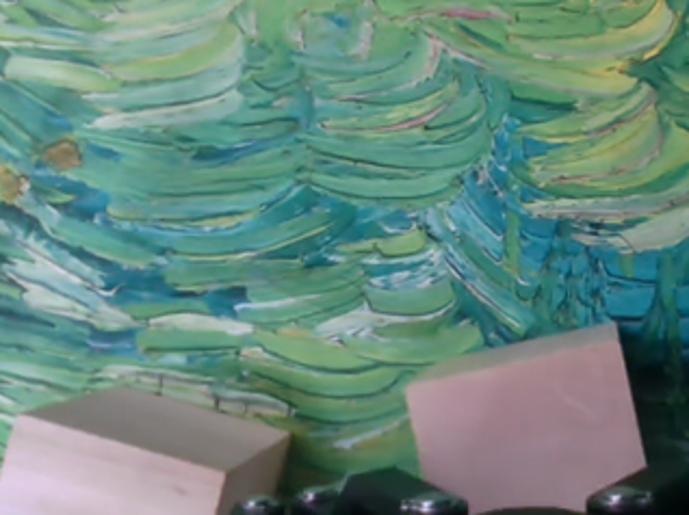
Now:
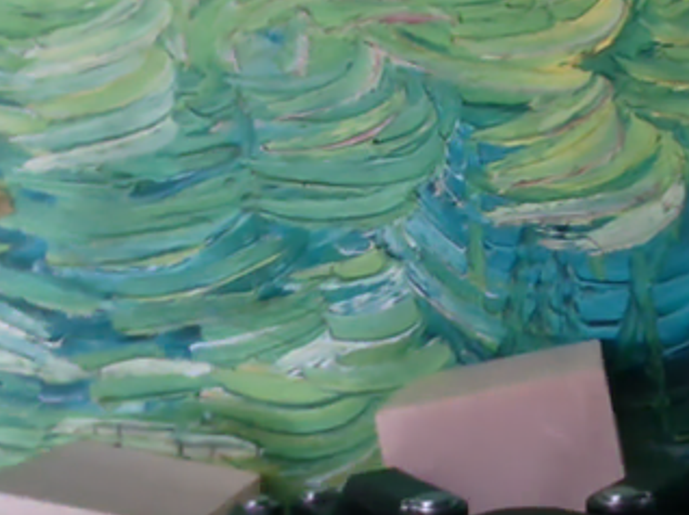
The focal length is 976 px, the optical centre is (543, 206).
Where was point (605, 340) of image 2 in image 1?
[626, 331]
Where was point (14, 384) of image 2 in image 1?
[65, 327]
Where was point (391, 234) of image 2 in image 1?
[433, 217]
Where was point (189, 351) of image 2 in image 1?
[234, 311]
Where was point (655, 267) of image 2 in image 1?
[682, 269]
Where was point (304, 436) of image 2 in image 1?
[337, 399]
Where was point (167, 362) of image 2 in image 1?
[213, 319]
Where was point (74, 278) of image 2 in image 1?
[132, 231]
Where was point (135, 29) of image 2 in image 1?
[210, 2]
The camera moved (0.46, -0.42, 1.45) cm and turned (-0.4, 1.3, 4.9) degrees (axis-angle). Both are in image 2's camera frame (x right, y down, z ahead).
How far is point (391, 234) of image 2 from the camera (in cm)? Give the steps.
Same point in image 1: (433, 217)
Lens distortion: small
With the camera's turn undone = (433, 217) rotated by (0.4, -1.3, -4.9) degrees = (412, 221)
Disparity in x = 412 - 391 = 21 px
Pixels from centre = 412 - 543 = -131 px
Depth = (focal length * move right - pixels from centre * move ahead) / disparity = (976 * 0.46 - (-131) * 1.45) / 21 = (448.96 - (-189.95)) / 21 = 638.91 / 21 = 30.4 cm
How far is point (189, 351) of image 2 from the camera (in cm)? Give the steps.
Same point in image 1: (234, 311)
Lens distortion: small
With the camera's turn undone = (234, 311) rotated by (0.4, -1.3, -4.9) degrees = (220, 332)
Disparity in x = 220 - 189 = 31 px
Pixels from centre = 220 - 543 = -323 px
Depth = (focal length * move right - pixels from centre * move ahead) / disparity = (976 * 0.46 - (-323) * 1.45) / 31 = (448.96 - (-468.35)) / 31 = 917.31 / 31 = 29.6 cm
